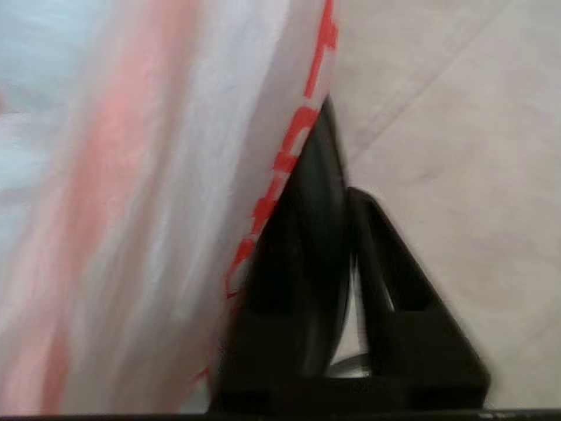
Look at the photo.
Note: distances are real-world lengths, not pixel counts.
(1) What's the distance between the spot at (x=495, y=165) and the spot at (x=538, y=141)? Tell me briefly.
Solution: Roughly 4.8 centimeters.
(2) What's the distance between the spot at (x=486, y=78) and the spot at (x=548, y=291)? Tell me briefly.
Solution: Roughly 24.5 centimeters.
(3) What's the distance between the spot at (x=419, y=126) and the spot at (x=399, y=22)? Tell me briefly.
Solution: Roughly 10.1 centimeters.
(4) The spot at (x=486, y=78) is how far from the camera? Tell me briefly.
Solution: Around 36.3 centimeters.
(5) Is it more than 20 centimeters from the camera to the spot at (x=538, y=141)? (yes/no)
Solution: Yes
(6) What's the depth of the spot at (x=495, y=165) in this frame? Tell me briefly.
Solution: Looks like 38.1 centimeters.
